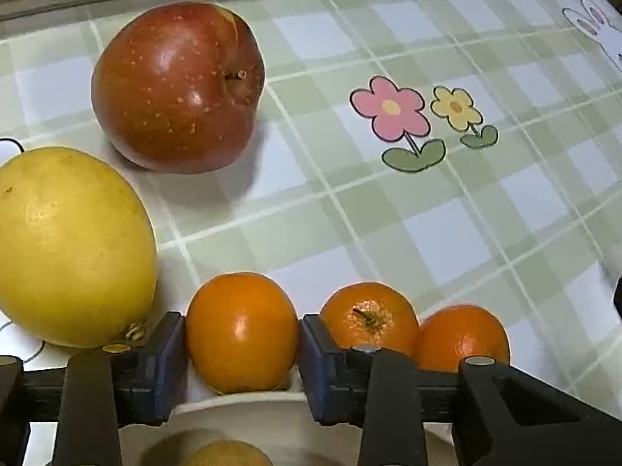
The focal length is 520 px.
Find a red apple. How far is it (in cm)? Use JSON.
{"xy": [179, 88], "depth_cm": 15.8}
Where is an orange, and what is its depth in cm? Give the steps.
Position in the image: (242, 324)
Opposite edges: (237, 272), (246, 392)
Size in pixels = sqrt((246 - 237)^2 + (392 - 272)^2) = 120 px
Actual size: about 3.4 cm
Distance = focal length * actual size / size in pixels = 520 * 3.4 / 120 = 14.7 cm
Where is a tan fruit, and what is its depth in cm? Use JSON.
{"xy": [228, 457], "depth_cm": 12.6}
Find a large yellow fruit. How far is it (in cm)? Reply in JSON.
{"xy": [64, 248], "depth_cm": 12.4}
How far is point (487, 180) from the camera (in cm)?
23.1
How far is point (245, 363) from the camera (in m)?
0.134
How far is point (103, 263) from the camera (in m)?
0.128
